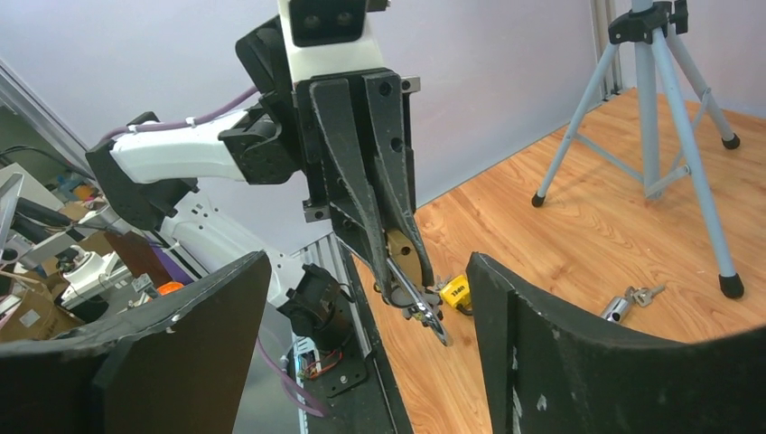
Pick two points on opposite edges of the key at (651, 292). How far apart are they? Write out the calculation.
True size ≈ 4.1 cm
Edge pixels: (635, 300), (664, 286)
Size in pixels = √((664 - 635)² + (300 - 286)²) = 32 px
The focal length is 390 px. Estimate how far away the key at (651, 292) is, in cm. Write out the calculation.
Distance = focal length · true size / size in pixels = 390 · 4.1 / 32 = 50.0 cm
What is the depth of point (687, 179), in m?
0.59
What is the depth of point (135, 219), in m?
0.49
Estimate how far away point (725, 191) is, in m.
0.55
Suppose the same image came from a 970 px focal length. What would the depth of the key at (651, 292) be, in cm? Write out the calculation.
Distance = focal length · true size / size in pixels = 970 · 4.1 / 32 = 124.3 cm
